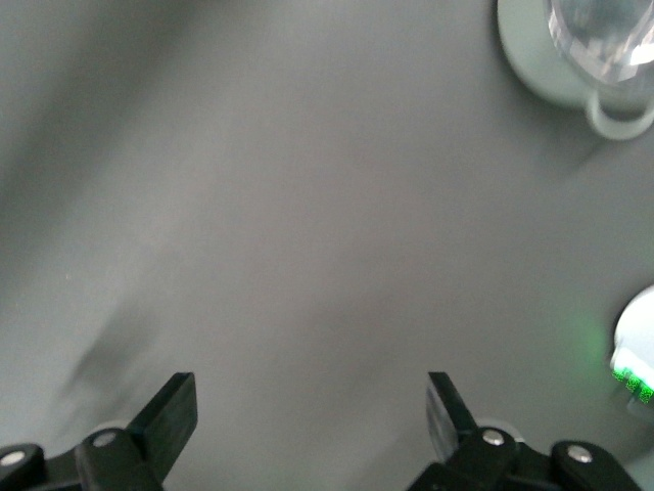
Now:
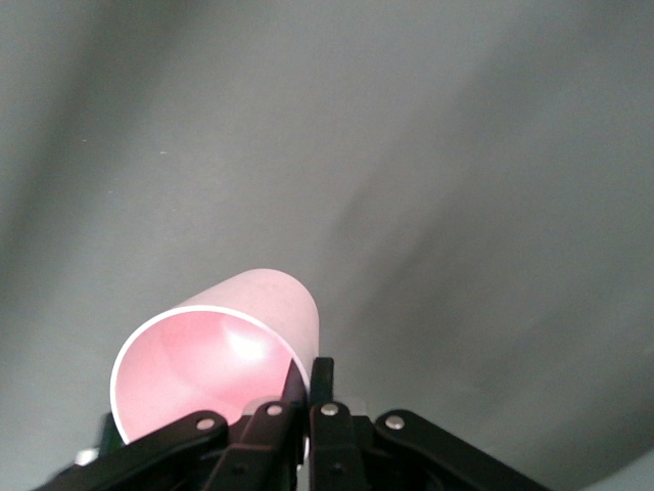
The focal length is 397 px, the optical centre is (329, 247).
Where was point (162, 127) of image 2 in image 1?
[68, 259]
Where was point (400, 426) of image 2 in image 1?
on the gripper
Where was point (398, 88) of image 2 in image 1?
[271, 246]
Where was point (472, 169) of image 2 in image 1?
[337, 313]
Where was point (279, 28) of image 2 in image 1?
[171, 192]
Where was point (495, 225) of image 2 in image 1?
[358, 358]
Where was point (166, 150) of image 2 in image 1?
[70, 278]
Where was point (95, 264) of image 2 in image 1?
[0, 365]
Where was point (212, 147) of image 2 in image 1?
[111, 279]
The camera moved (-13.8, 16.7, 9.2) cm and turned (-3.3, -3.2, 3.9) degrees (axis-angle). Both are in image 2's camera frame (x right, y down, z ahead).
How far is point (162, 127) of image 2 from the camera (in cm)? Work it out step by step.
Match in image 1: (68, 259)
Lens distortion: small
Corrected for the turn = (68, 259) rotated by (3.3, 3.2, -3.9) degrees = (100, 252)
Shift in y = 252 - 127 = 125 px
Pixels from centre = 252 - 247 = 5 px
Depth = (focal length · move down - pixels from centre · move ahead) / shift = (397 · 16.7 - 5 · 9.2) / 125 = (6629.9 - 46) / 125 = 6583.9 / 125 = 52.7 cm
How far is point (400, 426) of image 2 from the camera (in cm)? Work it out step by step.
Match in image 1: it moves with the camera, so can't triangulate
Depth by eye ≈ 10.8 cm
